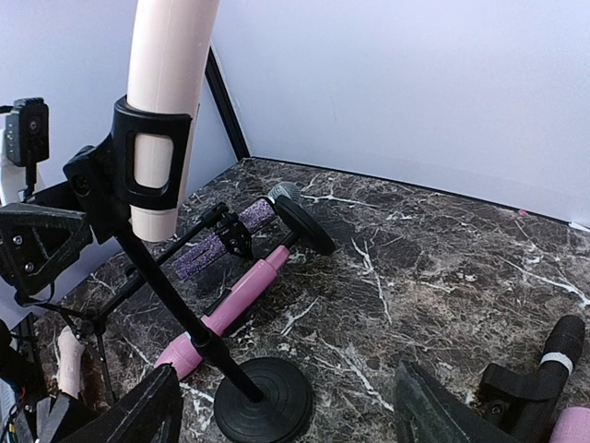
checking depth order, point <434, 350> or point <353, 85> nearer the camera? point <434, 350>
Taking depth into account, what's the distance between point <389, 42> and point <429, 142>? Round it. approx. 7 inches
distance camera point <389, 42>
Round it. approx. 17 inches
Has point <429, 142> got more than 40 inches of space between it and the camera? True or false? false
If I drew a straight line from point <353, 85> to point <264, 152>, how long would it be? Round it. approx. 15 inches
